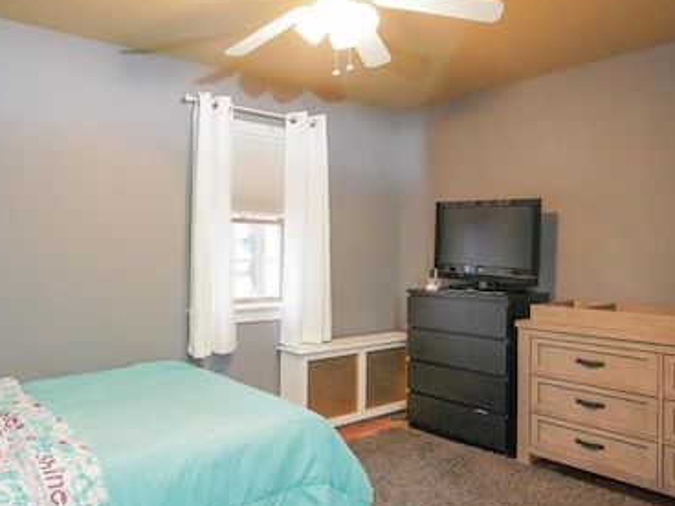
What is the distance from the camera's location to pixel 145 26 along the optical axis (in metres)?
2.88

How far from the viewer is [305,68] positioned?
11.8 ft

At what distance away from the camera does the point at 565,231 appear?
12.4ft

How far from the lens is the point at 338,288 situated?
439 centimetres

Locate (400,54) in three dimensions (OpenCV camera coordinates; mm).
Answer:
(382, -1230, 3346)

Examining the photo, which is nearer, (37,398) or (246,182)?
(37,398)

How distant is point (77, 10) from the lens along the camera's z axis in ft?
8.74

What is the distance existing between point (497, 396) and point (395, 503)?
1.08 m

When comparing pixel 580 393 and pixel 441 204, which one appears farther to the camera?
pixel 441 204

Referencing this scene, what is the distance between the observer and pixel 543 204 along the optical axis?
3.87 metres

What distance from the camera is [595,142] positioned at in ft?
11.8

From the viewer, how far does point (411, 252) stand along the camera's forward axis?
4760mm

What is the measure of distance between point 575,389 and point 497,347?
1.64ft

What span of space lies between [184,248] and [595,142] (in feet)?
9.05

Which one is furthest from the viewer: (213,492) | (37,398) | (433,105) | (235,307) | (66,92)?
(433,105)

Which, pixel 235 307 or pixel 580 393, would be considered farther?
pixel 235 307

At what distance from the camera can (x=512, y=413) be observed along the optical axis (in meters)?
3.47

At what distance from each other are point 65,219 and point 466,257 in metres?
2.65

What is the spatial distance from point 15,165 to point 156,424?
1698 mm

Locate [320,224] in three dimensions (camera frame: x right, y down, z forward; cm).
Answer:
(-14, -21, 400)

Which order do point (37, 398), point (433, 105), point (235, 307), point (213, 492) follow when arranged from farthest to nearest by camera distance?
point (433, 105) → point (235, 307) → point (37, 398) → point (213, 492)

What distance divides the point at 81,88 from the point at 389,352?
2884mm

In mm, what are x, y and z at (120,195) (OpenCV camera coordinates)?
(-1331, -354, 3201)
